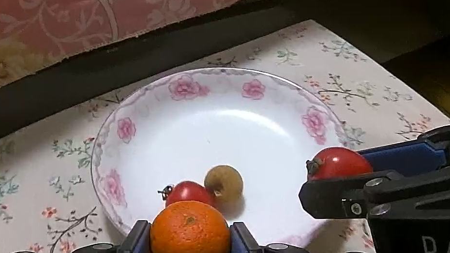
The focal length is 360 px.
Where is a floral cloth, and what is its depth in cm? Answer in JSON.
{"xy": [24, 192], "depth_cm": 25.8}
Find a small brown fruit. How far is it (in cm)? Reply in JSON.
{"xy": [223, 179], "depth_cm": 22.6}
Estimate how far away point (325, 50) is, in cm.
37.1
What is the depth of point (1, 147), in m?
0.289
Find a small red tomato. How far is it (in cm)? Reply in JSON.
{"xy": [349, 163], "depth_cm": 14.7}
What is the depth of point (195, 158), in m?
0.268
